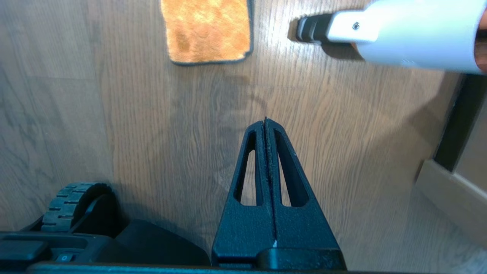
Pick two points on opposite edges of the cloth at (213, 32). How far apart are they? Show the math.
Actual span ≈ 14.1 cm
Opposite edges: (165, 32), (252, 32)
Span in pixels = 252 − 165 = 87 px
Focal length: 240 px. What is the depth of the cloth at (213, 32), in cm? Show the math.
Depth = focal length × actual span ÷ span in pixels = 240 × 14.1 ÷ 87 = 38.9 cm
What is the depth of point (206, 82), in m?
0.43
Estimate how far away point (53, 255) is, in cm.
33.2
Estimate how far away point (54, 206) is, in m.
0.41
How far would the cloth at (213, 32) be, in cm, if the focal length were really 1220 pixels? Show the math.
Depth = focal length × actual span ÷ span in pixels = 1220 × 14.1 ÷ 87 = 197.7 cm
